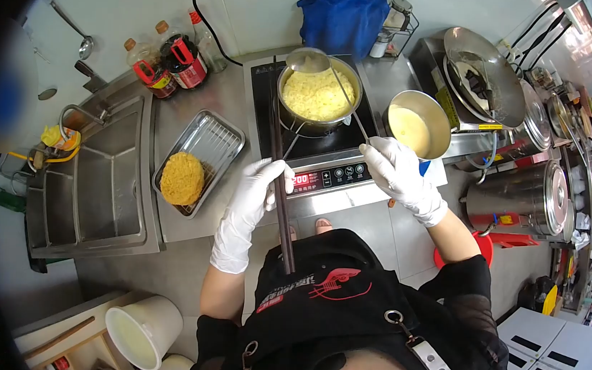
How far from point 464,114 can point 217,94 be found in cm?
94.6

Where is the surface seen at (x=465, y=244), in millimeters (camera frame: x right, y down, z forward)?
(293, 105, 290)

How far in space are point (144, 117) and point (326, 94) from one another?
2.133 feet

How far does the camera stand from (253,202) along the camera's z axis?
304 millimetres

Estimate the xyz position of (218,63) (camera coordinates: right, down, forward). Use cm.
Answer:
(-28.4, -43.0, 66.5)

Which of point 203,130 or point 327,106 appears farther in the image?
point 203,130

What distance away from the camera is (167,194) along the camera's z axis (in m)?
0.56

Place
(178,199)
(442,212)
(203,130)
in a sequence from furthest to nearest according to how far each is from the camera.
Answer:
(203,130)
(178,199)
(442,212)

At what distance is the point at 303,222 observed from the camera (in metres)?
1.35

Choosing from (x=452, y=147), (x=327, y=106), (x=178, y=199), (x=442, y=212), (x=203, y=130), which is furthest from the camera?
(x=452, y=147)

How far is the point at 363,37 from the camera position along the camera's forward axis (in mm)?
538

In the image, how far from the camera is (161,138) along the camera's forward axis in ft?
2.93

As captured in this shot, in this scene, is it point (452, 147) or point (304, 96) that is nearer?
point (304, 96)

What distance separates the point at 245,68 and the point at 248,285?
24.65 inches

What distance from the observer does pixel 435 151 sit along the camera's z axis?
0.57 metres

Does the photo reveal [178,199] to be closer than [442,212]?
No

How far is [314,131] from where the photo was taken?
0.49 meters

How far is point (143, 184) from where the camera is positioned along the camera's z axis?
602 millimetres

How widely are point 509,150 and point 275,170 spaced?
1275 millimetres

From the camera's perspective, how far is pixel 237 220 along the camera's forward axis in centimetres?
30.3

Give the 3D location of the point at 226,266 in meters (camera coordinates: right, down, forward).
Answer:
(-0.110, 0.125, 0.313)

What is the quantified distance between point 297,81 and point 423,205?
371 mm

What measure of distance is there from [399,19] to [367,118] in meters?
0.39
